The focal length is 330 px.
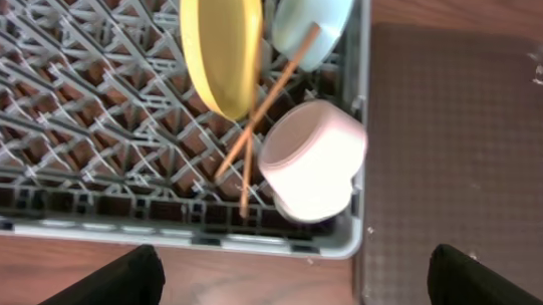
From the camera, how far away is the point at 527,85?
0.452 meters

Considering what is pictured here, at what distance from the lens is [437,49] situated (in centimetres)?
45.5

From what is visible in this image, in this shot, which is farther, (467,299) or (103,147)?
(103,147)

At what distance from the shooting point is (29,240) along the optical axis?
1.328 ft

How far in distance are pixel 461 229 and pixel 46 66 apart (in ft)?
1.907

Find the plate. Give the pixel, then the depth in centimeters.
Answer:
(221, 32), 34.0 centimeters

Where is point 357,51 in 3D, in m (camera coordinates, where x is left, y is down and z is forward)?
(-0.097, -0.113, 0.357)

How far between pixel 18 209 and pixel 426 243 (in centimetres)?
49.8

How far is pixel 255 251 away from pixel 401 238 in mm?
209

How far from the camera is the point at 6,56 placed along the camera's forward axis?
427mm

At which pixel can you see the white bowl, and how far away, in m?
(312, 153), 0.292 m

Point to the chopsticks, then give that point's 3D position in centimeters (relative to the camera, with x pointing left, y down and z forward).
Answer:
(289, 68), at (-1.9, -8.7, 33.7)

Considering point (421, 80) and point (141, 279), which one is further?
point (421, 80)

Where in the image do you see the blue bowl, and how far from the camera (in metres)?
[312, 12], 0.324 metres

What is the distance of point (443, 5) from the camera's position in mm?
471

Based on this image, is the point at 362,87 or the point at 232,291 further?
the point at 232,291

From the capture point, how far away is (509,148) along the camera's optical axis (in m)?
0.437

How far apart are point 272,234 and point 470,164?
0.287 metres

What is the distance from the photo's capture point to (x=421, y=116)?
43.9cm

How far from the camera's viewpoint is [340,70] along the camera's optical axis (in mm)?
414

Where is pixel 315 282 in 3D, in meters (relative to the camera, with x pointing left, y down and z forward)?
(-0.055, 0.162, 0.405)
